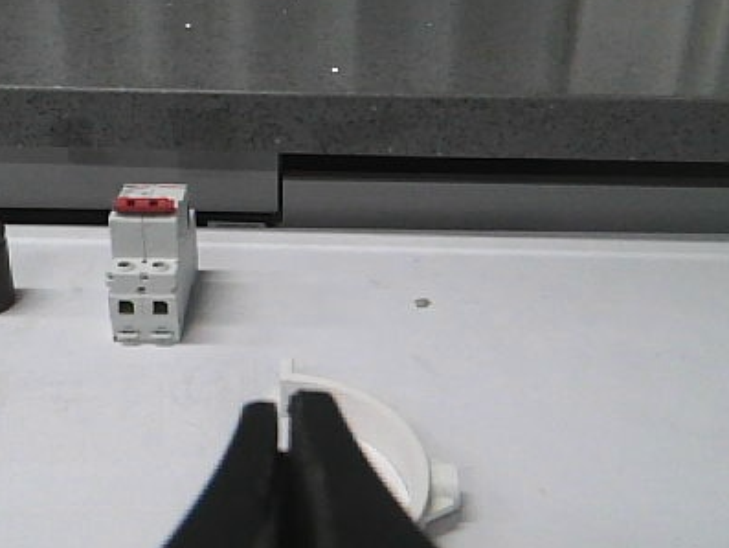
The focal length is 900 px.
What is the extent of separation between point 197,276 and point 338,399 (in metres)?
0.157

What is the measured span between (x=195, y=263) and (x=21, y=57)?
19.7 cm

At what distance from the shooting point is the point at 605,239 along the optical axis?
1.941 feet

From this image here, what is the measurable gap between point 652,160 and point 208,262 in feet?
0.898

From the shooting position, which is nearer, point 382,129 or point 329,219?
point 382,129

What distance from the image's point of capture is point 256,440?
100 millimetres

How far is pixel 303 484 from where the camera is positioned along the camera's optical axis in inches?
3.62

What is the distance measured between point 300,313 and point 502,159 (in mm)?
174

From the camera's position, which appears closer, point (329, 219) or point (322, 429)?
point (322, 429)

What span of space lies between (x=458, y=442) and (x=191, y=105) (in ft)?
0.832

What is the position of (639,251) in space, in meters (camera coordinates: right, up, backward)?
(0.169, 0.015, -0.581)

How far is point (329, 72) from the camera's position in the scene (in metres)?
0.567

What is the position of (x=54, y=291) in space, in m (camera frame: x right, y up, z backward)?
(-0.178, -0.010, -0.507)

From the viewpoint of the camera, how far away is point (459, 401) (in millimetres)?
438

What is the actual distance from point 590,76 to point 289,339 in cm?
25.5

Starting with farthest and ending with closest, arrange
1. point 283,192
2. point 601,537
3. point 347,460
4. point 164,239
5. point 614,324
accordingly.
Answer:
point 283,192 > point 614,324 > point 164,239 > point 601,537 > point 347,460

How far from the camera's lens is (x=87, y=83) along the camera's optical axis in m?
0.531

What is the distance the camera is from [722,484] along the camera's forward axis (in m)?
0.400

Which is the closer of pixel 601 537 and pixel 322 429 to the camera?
pixel 322 429

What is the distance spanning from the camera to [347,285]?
20.76 inches

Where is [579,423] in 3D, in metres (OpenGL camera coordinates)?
(0.097, -0.068, -0.429)

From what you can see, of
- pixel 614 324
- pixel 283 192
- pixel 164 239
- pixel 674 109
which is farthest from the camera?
pixel 283 192

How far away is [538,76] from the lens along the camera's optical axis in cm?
57.1
